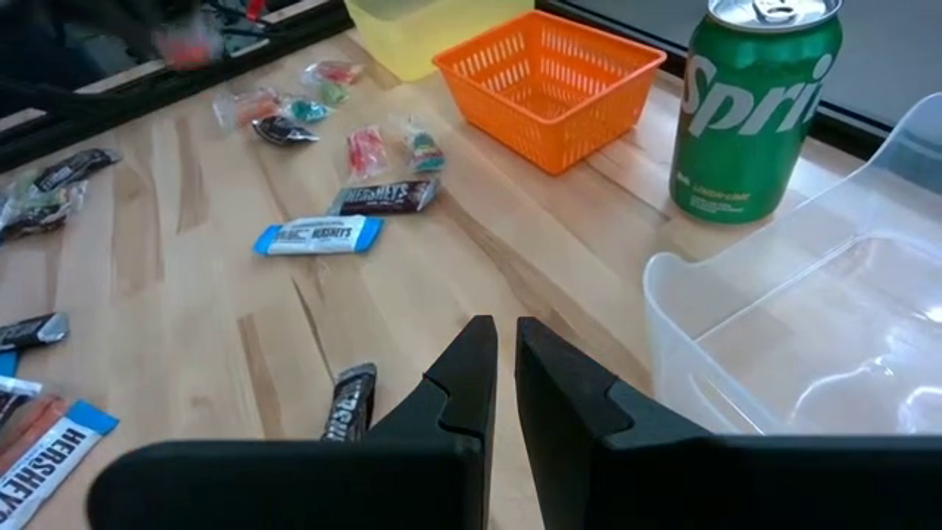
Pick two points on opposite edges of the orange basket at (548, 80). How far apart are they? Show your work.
Physical span ≈ 16.1 cm
Edges: (458, 46), (632, 124)
Span in the image = √((632 − 458)² + (124 − 46)²) = 191 px
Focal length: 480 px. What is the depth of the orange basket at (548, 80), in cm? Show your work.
Depth = focal length × physical span ÷ span in the image = 480 × 16.1 ÷ 191 = 40.5 cm
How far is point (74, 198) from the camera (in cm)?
47.0
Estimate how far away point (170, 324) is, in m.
0.33
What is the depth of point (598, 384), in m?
0.07
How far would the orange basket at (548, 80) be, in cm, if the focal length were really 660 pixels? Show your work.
Depth = focal length × physical span ÷ span in the image = 660 × 16.1 ÷ 191 = 55.6 cm
